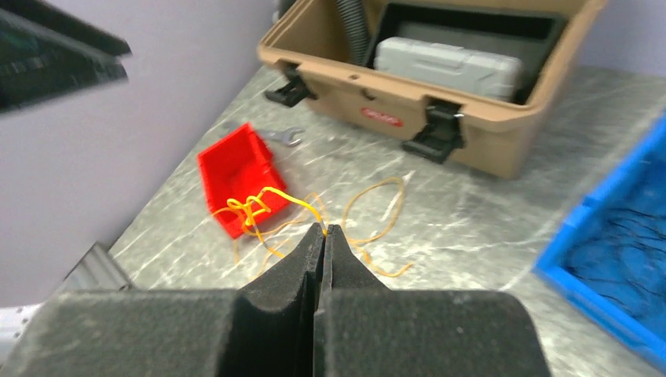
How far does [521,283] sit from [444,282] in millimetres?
92

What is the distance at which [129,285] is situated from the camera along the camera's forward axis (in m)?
0.653

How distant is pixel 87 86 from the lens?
23.2 centimetres

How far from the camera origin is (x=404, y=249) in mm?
492

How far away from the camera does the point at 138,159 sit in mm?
750

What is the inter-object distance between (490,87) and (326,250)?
39.5 centimetres

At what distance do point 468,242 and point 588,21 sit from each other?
28.7 centimetres

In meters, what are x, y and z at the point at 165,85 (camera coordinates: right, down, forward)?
(-0.379, -0.222, 0.737)

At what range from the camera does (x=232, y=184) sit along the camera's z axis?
2.238 ft

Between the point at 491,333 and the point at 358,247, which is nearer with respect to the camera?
the point at 491,333

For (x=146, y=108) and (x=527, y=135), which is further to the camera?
(x=146, y=108)

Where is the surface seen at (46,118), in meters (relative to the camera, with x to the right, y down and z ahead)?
(-0.523, -0.123, 0.603)

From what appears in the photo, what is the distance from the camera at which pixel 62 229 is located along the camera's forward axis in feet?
2.247

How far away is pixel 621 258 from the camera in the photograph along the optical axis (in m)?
0.386

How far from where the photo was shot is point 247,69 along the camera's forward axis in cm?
88.0

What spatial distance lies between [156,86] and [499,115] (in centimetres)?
68.7

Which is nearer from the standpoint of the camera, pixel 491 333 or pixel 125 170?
pixel 491 333

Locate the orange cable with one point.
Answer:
(252,207)
